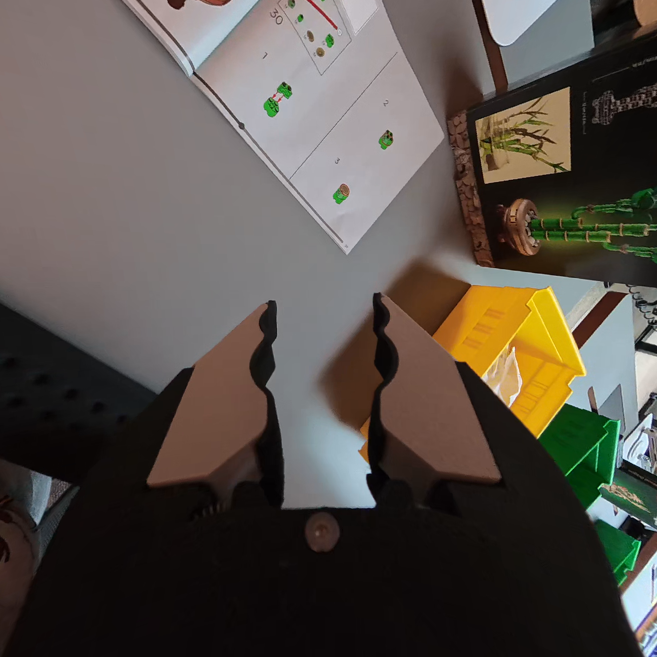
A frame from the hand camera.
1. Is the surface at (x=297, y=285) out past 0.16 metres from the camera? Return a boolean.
true
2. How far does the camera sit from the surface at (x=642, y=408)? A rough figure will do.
approximately 3.22 metres
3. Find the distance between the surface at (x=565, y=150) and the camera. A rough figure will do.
approximately 0.26 metres
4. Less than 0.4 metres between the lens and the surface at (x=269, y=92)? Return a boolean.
true
